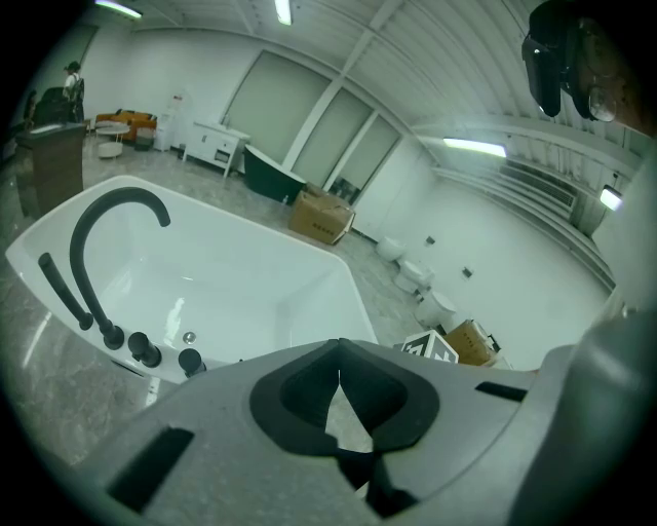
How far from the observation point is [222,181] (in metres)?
2.126

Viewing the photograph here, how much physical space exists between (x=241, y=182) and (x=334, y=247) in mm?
2166

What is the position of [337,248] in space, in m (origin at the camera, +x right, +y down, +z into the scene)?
(0.056, -0.253, 2.563)

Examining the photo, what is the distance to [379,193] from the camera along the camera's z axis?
138.96 inches

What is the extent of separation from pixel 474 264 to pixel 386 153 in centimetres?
303.9

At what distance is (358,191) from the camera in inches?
139.70

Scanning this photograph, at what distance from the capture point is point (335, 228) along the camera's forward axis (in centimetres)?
224.4

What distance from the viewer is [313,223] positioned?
7.047 ft

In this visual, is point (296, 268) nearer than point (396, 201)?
Yes

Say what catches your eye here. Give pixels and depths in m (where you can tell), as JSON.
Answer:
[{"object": "black arched tap", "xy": [112, 195]}, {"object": "long bathtub", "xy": [236, 277], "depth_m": 0.814}]

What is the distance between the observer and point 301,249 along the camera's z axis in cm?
85.4

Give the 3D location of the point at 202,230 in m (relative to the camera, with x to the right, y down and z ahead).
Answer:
(-0.655, -0.164, 0.634)

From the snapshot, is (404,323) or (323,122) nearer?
(404,323)

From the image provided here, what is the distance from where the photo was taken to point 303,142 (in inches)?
103.87

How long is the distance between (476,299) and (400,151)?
11.452 feet

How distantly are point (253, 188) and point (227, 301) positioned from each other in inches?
94.28

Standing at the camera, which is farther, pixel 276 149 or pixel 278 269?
pixel 276 149

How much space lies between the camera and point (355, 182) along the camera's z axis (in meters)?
3.411
